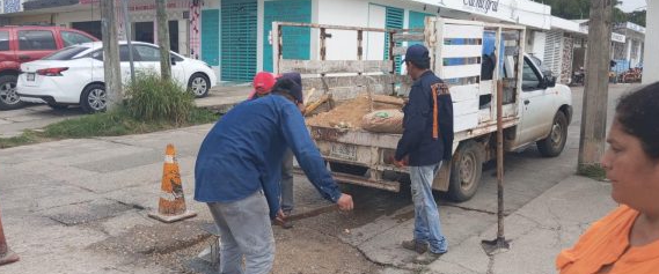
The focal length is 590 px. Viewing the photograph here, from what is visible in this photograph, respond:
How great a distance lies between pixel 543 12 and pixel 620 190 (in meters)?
29.2

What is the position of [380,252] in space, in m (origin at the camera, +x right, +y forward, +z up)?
(0.43, 4.94, -0.97)

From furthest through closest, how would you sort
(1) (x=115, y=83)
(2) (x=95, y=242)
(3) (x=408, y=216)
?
(1) (x=115, y=83)
(3) (x=408, y=216)
(2) (x=95, y=242)

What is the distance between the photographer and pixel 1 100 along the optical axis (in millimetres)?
13476

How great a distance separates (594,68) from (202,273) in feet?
18.5

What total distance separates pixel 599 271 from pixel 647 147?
315mm

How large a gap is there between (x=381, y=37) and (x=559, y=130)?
9274 millimetres

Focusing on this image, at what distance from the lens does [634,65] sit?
45916 mm

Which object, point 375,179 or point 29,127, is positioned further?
point 29,127

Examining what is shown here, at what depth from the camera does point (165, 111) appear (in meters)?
11.2

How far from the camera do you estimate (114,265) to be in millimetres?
4571

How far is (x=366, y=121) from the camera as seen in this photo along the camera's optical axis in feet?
19.0

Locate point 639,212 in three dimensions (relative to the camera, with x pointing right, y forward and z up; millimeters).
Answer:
(737, 1399, -179)

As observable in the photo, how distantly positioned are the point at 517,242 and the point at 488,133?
1827mm

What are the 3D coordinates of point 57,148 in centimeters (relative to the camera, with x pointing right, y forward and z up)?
(-432, 941, -18)

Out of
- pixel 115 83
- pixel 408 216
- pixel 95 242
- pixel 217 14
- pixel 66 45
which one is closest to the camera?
pixel 95 242

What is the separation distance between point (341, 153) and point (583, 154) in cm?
355

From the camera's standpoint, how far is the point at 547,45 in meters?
30.2

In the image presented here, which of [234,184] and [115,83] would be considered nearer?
[234,184]

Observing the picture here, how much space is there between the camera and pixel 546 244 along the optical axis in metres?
5.11

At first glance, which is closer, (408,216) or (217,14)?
(408,216)

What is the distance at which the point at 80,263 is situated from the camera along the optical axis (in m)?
4.58

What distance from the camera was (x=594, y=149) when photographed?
7.56 m
